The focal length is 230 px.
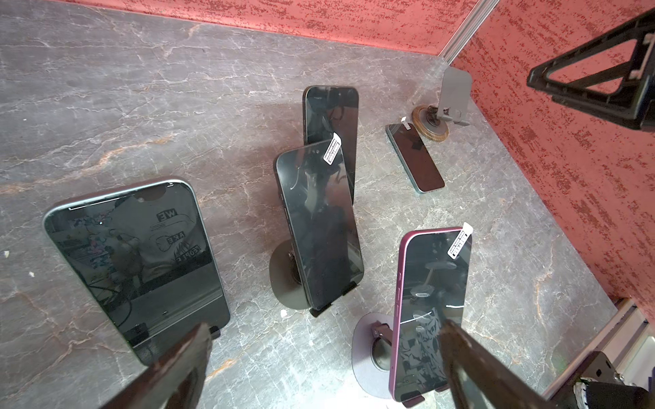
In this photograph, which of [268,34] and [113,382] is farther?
[268,34]

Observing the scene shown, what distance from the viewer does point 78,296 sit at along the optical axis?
0.703ft

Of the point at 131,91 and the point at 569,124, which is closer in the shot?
the point at 131,91

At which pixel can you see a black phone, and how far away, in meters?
(331, 117), 0.258 meters

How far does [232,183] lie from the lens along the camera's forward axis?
31.2 centimetres

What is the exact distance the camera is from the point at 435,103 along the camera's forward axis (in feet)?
1.889

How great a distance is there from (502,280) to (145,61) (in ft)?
2.181

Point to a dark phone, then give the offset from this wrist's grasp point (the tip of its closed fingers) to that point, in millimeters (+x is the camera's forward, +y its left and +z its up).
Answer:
[316, 230], offset (120, 8, 27)

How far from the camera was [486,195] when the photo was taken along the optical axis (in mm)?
485

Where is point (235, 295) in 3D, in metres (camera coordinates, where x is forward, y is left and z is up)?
(0.257, 0.099, -0.097)

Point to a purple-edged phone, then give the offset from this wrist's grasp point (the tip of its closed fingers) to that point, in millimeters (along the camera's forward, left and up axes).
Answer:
(432, 311), offset (105, -94, -37)

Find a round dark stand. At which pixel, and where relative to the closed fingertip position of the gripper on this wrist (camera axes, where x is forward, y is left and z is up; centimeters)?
(283, 279), offset (18.4, 4.9, -3.6)

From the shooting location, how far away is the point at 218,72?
38.8 centimetres

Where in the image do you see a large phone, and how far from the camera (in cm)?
[138,261], 15.1 cm

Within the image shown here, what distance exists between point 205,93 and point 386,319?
407 millimetres

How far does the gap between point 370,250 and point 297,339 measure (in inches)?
5.80

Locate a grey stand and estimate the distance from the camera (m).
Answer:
[370,357], 0.275 m

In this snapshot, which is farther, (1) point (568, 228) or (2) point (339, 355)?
(1) point (568, 228)

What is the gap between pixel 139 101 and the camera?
1.043ft

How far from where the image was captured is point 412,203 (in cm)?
40.4

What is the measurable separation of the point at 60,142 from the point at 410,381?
0.441 meters

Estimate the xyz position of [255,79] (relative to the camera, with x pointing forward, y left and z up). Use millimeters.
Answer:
(408, 123, 205)

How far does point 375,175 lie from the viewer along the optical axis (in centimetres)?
40.2
